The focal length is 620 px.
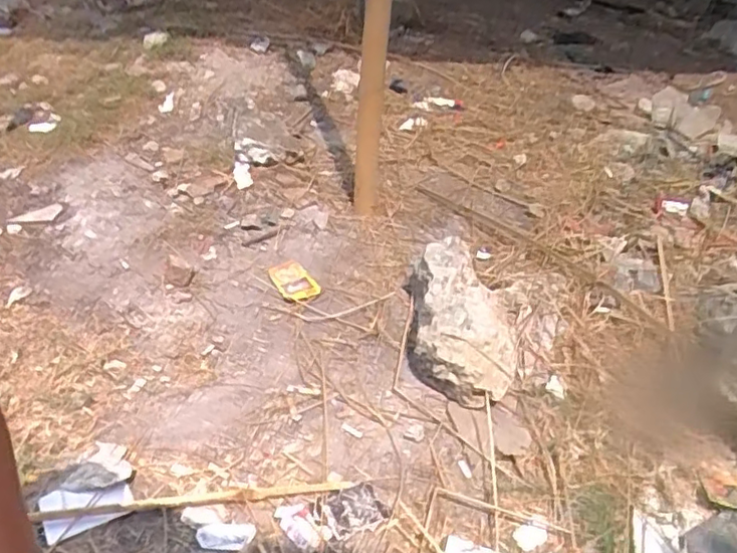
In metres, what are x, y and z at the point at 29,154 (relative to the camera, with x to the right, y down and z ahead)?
(-0.741, -0.267, 1.361)

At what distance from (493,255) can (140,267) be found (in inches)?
26.77

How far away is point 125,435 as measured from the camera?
88.6cm

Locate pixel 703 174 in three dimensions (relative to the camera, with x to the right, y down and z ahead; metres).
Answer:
(0.776, -0.236, 1.444)

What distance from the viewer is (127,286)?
1100 mm

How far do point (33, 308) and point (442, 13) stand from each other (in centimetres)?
167.3

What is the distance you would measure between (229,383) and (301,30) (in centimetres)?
129.0

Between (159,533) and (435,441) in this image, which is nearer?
(159,533)

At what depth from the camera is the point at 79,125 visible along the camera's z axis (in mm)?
1454

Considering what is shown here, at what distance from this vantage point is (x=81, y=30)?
1.816 metres

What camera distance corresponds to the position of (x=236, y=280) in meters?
1.132

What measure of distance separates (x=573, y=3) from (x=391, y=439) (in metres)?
2.111

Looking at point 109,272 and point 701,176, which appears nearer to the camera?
point 109,272

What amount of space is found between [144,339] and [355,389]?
35.9 cm

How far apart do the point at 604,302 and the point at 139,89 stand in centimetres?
119.2

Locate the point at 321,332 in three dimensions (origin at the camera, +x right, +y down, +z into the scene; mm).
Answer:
(-81, 96, 1075)

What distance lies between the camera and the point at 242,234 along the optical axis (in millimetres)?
1233

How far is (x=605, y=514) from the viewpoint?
82.6 centimetres

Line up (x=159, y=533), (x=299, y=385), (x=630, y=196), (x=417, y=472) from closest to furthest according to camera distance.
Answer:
(x=159, y=533)
(x=417, y=472)
(x=299, y=385)
(x=630, y=196)

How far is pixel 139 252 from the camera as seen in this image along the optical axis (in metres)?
1.188

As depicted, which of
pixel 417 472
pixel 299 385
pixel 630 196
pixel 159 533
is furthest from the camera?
pixel 630 196

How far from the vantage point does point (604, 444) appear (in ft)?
2.978
